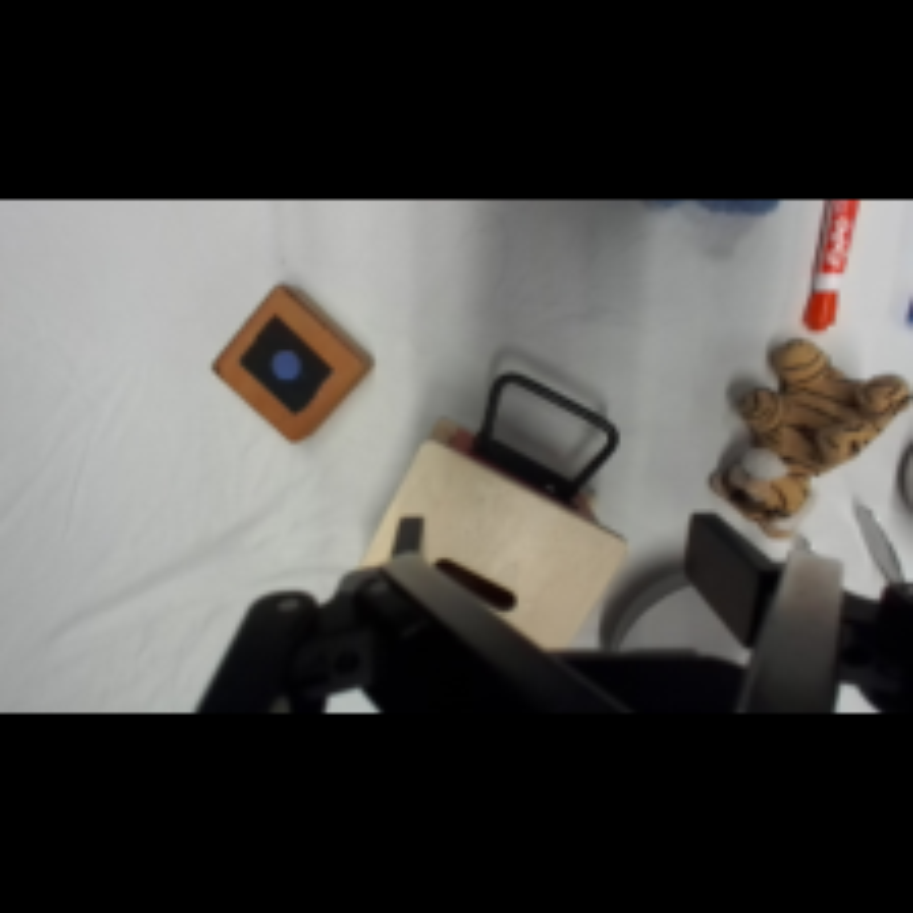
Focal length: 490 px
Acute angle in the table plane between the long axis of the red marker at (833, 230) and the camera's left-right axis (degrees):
88
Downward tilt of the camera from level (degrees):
77
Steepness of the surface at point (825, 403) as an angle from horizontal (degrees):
47
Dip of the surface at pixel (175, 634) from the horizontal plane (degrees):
0
